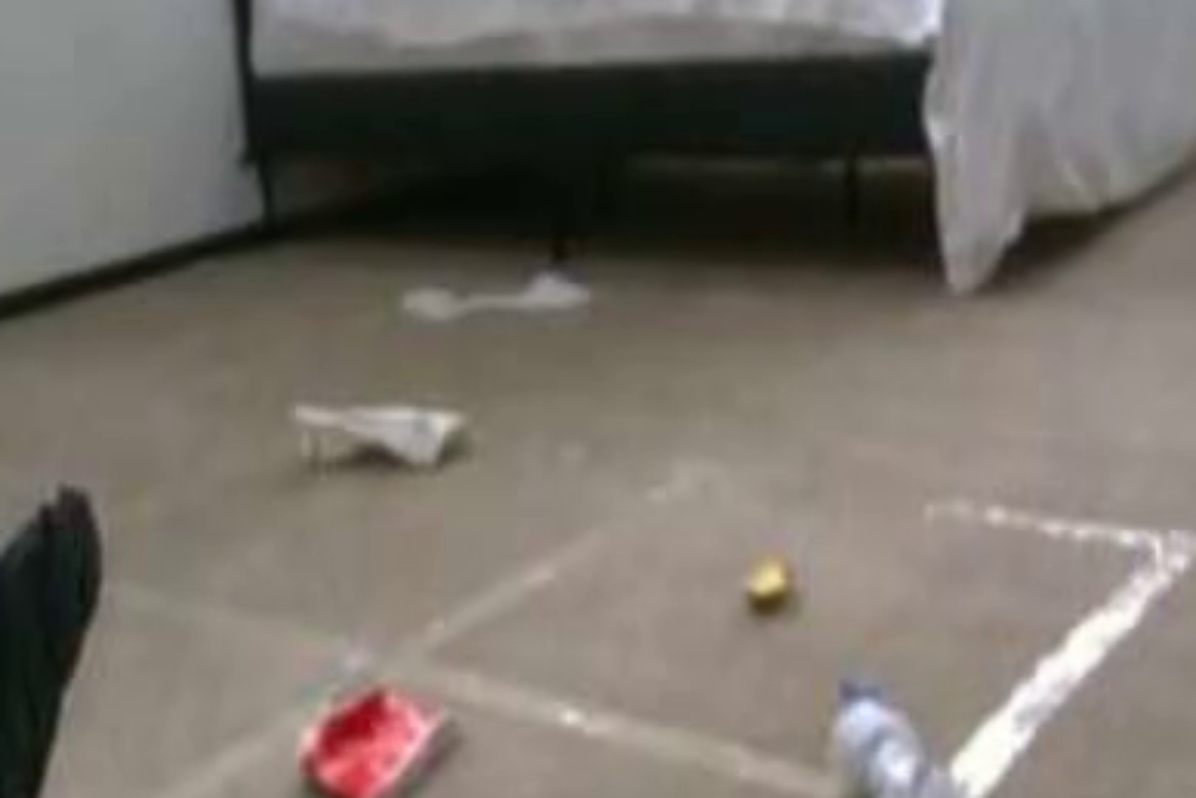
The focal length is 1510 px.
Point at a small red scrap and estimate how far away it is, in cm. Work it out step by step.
Location: (371, 744)
Opposite edges: (325, 796), (418, 702)
Apparent size = √((418 - 325)² + (796 - 702)²) = 132 px
Actual size ≈ 11.8 cm
Depth = focal length · actual size / apparent size = 1510 · 11.8 / 132 = 135.0 cm
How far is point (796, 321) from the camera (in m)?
2.630
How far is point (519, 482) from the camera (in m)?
2.004
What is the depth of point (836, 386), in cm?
226.3
